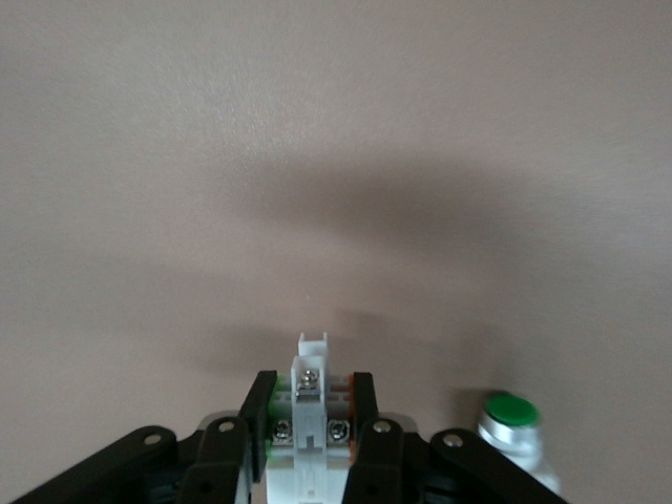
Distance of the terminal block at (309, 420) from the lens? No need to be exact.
Somewhere near 139 millimetres.
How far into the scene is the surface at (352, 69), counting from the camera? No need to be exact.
I'd estimate 181 millimetres.
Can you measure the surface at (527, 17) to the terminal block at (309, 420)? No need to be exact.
I'd say 188 millimetres.
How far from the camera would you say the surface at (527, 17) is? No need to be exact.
About 175 millimetres.
